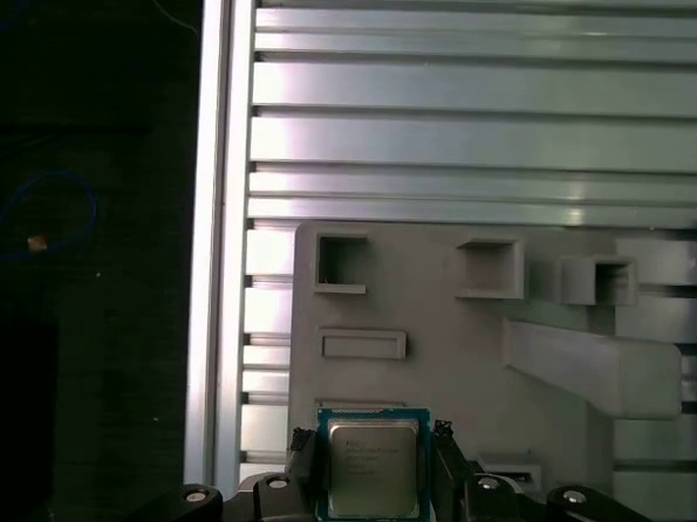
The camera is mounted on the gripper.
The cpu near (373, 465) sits 147 mm from the camera.
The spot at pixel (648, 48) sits 329 mm from the camera.
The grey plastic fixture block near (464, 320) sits 310 mm from the camera.
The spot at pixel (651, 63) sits 329 mm from the camera.
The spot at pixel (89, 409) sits 1140 mm from the camera.
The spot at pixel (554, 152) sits 324 mm from the camera.
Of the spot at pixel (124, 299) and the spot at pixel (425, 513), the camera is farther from the spot at pixel (124, 299).
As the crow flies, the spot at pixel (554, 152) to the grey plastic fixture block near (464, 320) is 134 mm.
